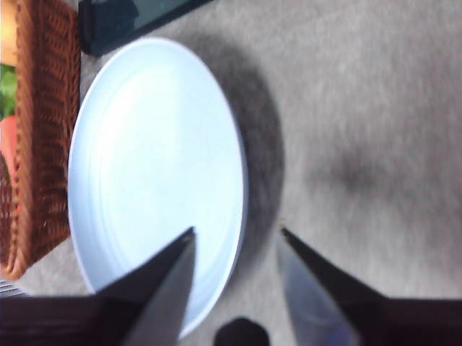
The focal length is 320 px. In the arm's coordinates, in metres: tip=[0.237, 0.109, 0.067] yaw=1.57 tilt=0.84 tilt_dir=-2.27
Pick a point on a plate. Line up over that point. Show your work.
Plate: at (151, 166)
Where the gripper would land: (314, 241)
Gap right in the image ≈ -0.132 m
Gap up in the image ≈ 0.051 m
Image right, in the arm's axes = (cos(yaw), sin(yaw)) = (cos(1.57), sin(1.57)) = (0.001, 1.000)
Image up, in the arm's axes = (-sin(yaw), cos(yaw)) = (-1.000, 0.001)
Move = gap right * image right + gap up * image up = -0.132 * (0.001, 1.000) + 0.051 * (-1.000, 0.001) = (-0.051, -0.132) m
Target = tip + move = (0.237, 0.109) + (-0.051, -0.132) = (0.186, -0.023) m
Length of the move = sqrt((-0.051)^2 + (-0.132)^2) = 0.142 m
Already lined up (within 0.02 m)? 0.142 >= 0.02, so no
